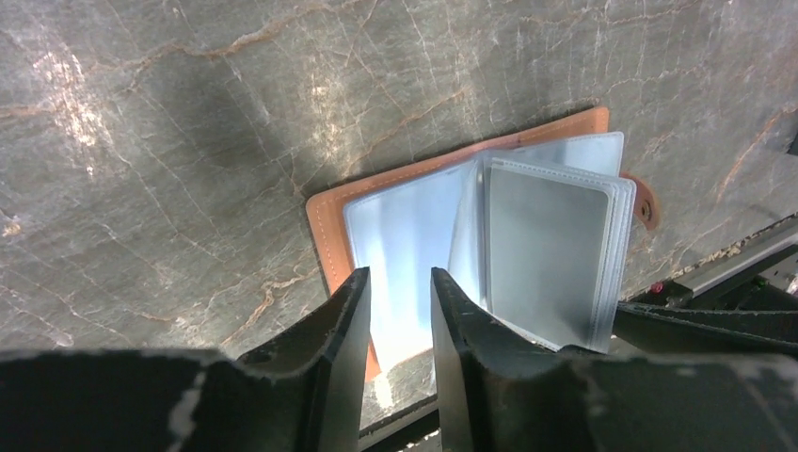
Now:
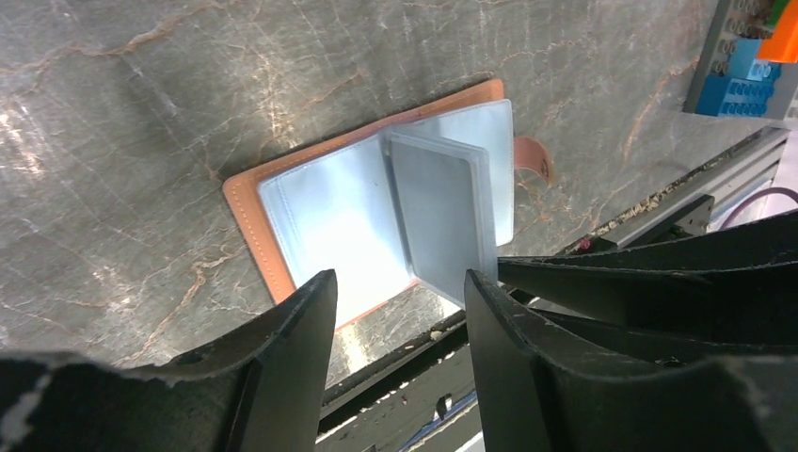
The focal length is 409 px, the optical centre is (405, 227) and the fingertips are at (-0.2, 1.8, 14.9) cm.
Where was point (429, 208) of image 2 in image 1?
[532, 242]
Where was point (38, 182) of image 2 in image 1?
[122, 186]
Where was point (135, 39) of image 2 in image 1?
[239, 39]
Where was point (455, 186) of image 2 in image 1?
[578, 220]
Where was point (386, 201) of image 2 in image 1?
[470, 233]
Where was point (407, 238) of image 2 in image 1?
[489, 271]
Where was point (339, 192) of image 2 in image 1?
[424, 219]
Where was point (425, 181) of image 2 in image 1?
[534, 213]
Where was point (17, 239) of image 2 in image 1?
[94, 245]
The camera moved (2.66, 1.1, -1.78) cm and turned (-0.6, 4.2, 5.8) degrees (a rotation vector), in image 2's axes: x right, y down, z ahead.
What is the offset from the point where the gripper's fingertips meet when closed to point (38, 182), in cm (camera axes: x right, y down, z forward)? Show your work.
In image 1: (122, 186)
Lens distortion: small
With the camera's turn undone = (122, 186) rotated by (0.6, -4.2, -5.8) degrees = (72, 211)
Disparity in x = 72 - 38 = 34 px
Pixels from centre = 72 - 405 = -333 px
Depth = (focal length * move right - pixels from centre * move ahead) / disparity = (409 * 2.66 - (-333) * (-1.78)) / 34 = (1087.94 - 592.74) / 34 = 495.2 / 34 = 14.6 cm
Right of the camera ~ -13.3 cm
Down from the camera ~ -1.7 cm
From the fingertips = (right, down, depth) - fingertips = (-13.3, -1.7, 14.6) - (-0.2, 1.8, 14.9) = (-13.1, -3.5, -0.3) cm
Would closing now pinch that exact spot? no
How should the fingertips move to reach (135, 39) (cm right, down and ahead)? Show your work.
In image 1: (239, 39)
Lens distortion: small
With the camera's turn undone = (239, 39) rotated by (0.6, -4.2, -5.8) degrees = (183, 47)
Disparity in x = 183 - 135 = 48 px
Pixels from centre = 183 - 405 = -222 px
Depth = (focal length * move right - pixels from centre * move ahead) / disparity = (409 * 2.66 - (-222) * (-1.78)) / 48 = (1087.94 - 395.16) / 48 = 692.78 / 48 = 14.4 cm
Right of the camera ~ -9.6 cm
Down from the camera ~ -6.8 cm
From the fingertips = (right, down, depth) - fingertips = (-9.6, -6.8, 14.4) - (-0.2, 1.8, 14.9) = (-9.4, -8.6, -0.5) cm
Would closing now pinch that exact spot? no
